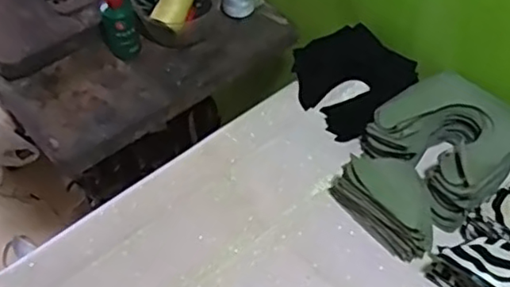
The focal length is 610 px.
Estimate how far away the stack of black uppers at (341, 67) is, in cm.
79.2
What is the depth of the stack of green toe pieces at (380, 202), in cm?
66.8
